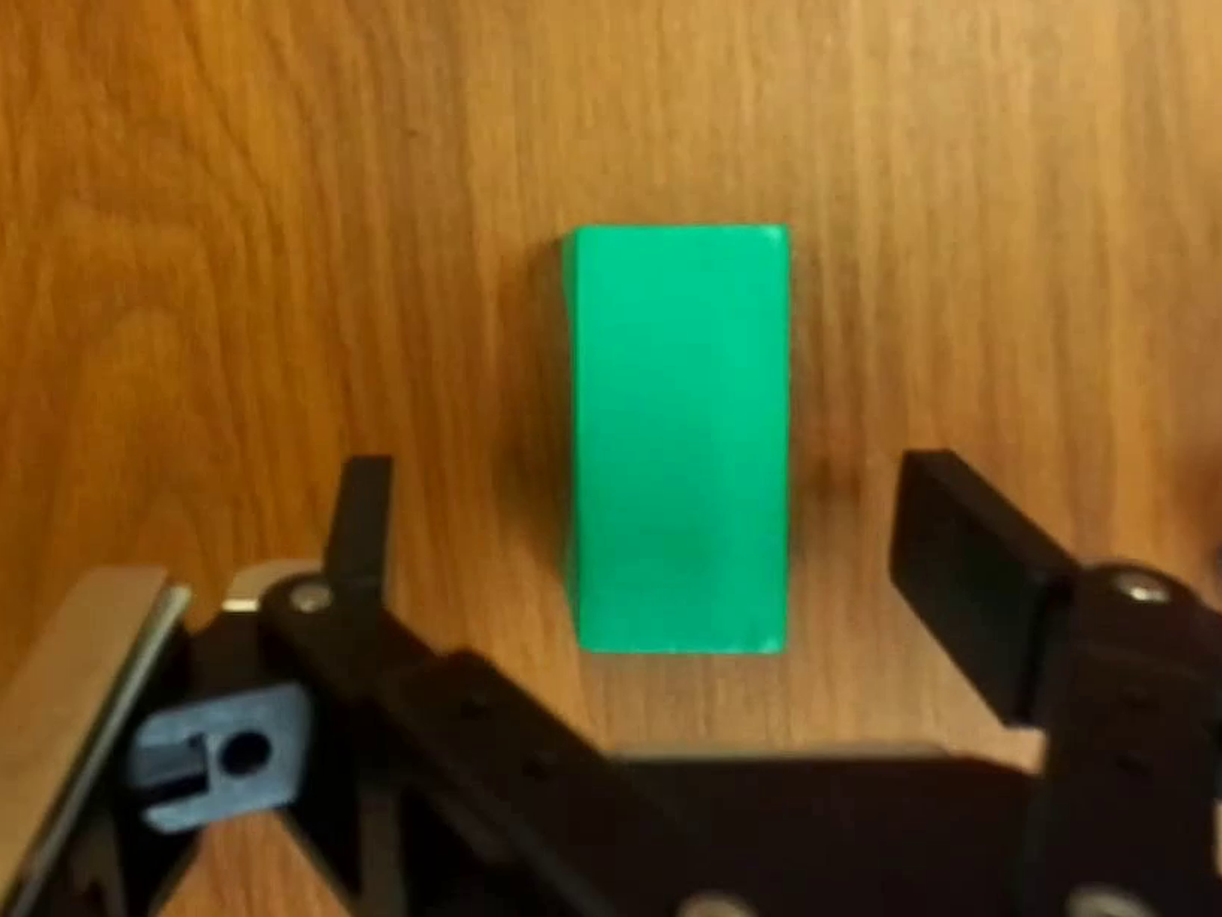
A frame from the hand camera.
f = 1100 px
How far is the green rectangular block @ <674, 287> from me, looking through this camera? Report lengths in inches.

About 6.3 in

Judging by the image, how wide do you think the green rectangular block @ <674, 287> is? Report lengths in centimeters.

About 3.1 cm

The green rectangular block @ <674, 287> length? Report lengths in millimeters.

About 63 mm

